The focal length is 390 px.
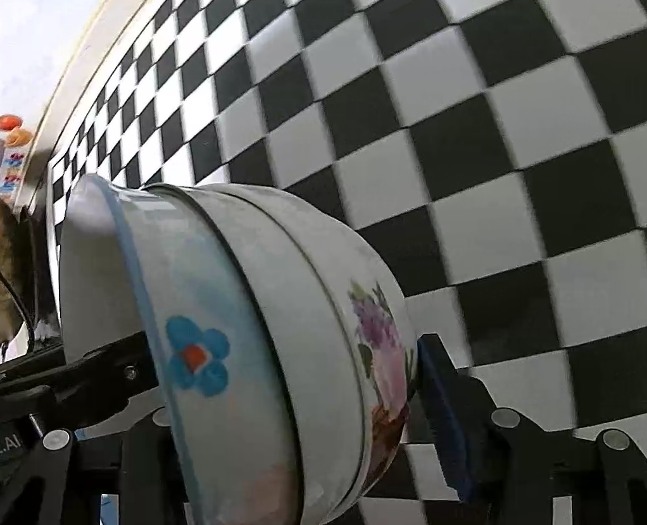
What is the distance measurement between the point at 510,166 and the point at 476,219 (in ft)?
0.09

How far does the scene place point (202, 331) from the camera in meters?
0.07

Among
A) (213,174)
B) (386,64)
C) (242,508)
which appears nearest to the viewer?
(242,508)

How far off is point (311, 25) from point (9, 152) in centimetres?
77.4

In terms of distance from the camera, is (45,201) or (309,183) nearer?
(309,183)

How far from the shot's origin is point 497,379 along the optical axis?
0.16 m

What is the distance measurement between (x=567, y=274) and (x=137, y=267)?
0.493 ft

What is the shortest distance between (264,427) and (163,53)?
37.7cm

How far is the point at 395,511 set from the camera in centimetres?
19.4

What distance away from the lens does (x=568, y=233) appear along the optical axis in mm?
135

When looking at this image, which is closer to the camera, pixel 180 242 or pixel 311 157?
pixel 180 242

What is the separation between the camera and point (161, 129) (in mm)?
327

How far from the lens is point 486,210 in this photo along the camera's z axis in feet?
0.51

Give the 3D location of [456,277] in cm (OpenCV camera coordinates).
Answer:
(6.0, 0.7, 16.8)

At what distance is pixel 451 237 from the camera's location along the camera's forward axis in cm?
16.9

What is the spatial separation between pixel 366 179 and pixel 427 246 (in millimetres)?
47

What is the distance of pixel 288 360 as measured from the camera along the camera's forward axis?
82mm

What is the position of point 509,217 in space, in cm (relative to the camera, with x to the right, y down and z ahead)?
(7.8, -1.8, 15.1)

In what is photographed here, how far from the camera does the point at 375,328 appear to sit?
10.2cm

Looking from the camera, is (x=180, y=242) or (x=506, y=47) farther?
(x=506, y=47)

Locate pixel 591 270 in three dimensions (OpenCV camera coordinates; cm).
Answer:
(10.6, 0.4, 12.9)

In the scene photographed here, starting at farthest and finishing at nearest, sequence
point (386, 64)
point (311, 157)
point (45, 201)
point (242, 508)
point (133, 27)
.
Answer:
point (45, 201) > point (133, 27) > point (311, 157) > point (386, 64) > point (242, 508)
